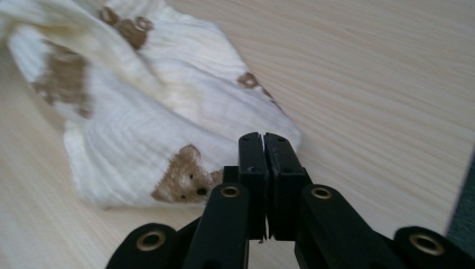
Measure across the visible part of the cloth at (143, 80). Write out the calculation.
Real size: about 15.2 cm
Edge pixels: (66, 120), (225, 38)
Apparent size = sqrt((225 - 66)^2 + (120 - 38)^2) = 179 px
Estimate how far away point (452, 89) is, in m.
0.20
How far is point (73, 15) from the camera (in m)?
0.19
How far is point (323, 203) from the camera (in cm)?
6.4
